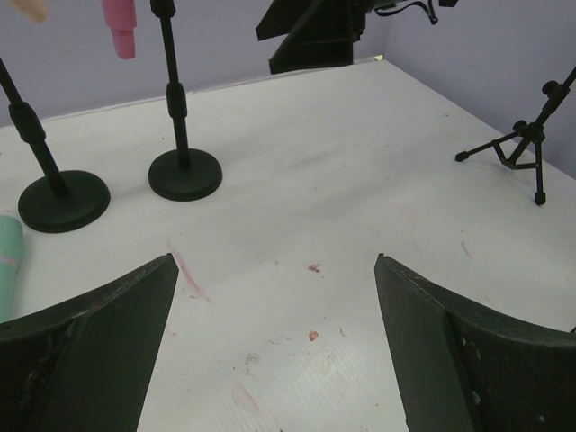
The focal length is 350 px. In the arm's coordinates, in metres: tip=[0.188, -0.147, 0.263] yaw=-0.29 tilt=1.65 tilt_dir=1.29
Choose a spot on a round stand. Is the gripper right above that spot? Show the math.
Round stand: at (47, 213)
Going straight down, the gripper lands at: (255, 426)
Gap right in the image ≈ -0.286 m
Gap up in the image ≈ 0.230 m
Image right, in the arm's axes = (cos(yaw), sin(yaw)) = (cos(-0.29), sin(-0.29)) = (0.958, -0.286)
Image up, in the arm's axes = (-sin(yaw), cos(yaw)) = (0.286, 0.958)
Move = gap right · image right + gap up · image up = -0.286 · (0.958, -0.286) + 0.230 · (0.286, 0.958) = (-0.208, 0.302) m
New position = tip + move = (0.188, -0.147) + (-0.208, 0.302) = (-0.020, 0.155) m
Distance to move = √((-0.208)² + 0.302²) = 0.367 m
Lined up (within 0.02 m)? 0.367 ≥ 0.02, so no
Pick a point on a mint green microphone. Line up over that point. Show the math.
Mint green microphone: at (11, 229)
Going straight down, the gripper lands at: (255, 426)
Gap right in the image ≈ -0.298 m
Gap up in the image ≈ 0.184 m
Image right, in the arm's axes = (cos(yaw), sin(yaw)) = (cos(-0.29), sin(-0.29)) = (0.958, -0.286)
Image up, in the arm's axes = (-sin(yaw), cos(yaw)) = (0.286, 0.958)
Move = gap right · image right + gap up · image up = -0.298 · (0.958, -0.286) + 0.184 · (0.286, 0.958) = (-0.233, 0.261) m
New position = tip + move = (0.188, -0.147) + (-0.233, 0.261) = (-0.045, 0.114) m
Distance to move = √((-0.233)² + 0.261²) = 0.350 m
Lined up before moving (within 0.02 m)? 0.350 ≥ 0.02, so no
